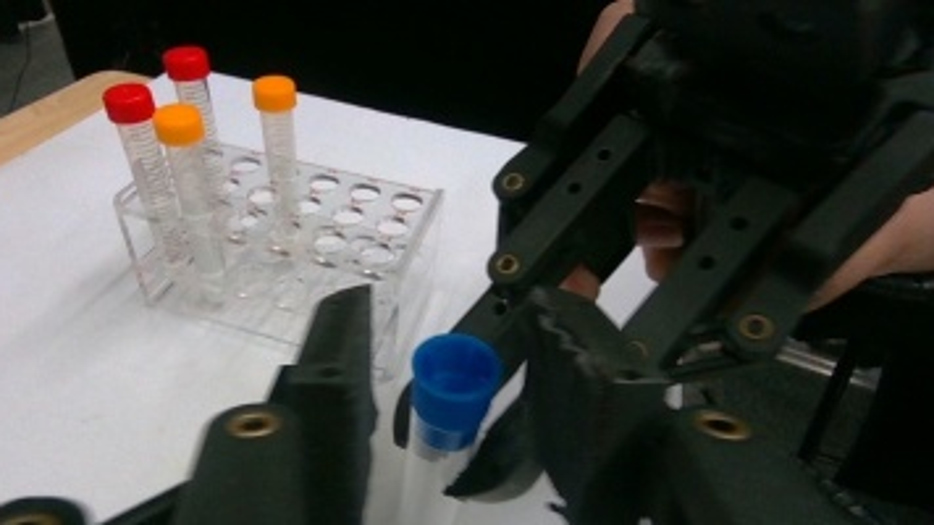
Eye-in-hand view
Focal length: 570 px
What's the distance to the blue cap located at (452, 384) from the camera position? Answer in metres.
About 0.110 metres from the camera.
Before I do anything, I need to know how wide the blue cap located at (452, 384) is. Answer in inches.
Something like 0.6 inches.
